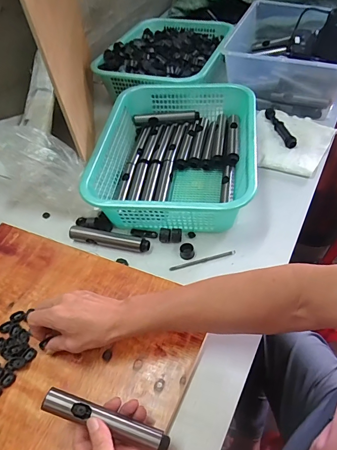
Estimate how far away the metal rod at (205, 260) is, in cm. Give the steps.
Edge pixels: (169, 268), (235, 251)
Actual size ≈ 11.9 cm
Size in the image = √((235 − 169)² + (268 − 251)²) = 68 px
Focal length ≈ 340 px
Distance = focal length × actual size ÷ size in the image = 340 × 11.9 ÷ 68 = 59.5 cm
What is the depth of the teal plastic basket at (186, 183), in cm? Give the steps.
Edge pixels: (81, 177), (257, 177)
Actual size ≈ 35.8 cm
Size in the image = 257 − 81 = 176 px
Distance = focal length × actual size ÷ size in the image = 340 × 35.8 ÷ 176 = 69.2 cm
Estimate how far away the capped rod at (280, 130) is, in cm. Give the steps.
Edge pixels: (266, 108), (294, 147)
Actual size ≈ 11.1 cm
Size in the image = √((294 − 266)² + (147 − 108)²) = 48 px
Distance = focal length × actual size ÷ size in the image = 340 × 11.1 ÷ 48 = 78.6 cm
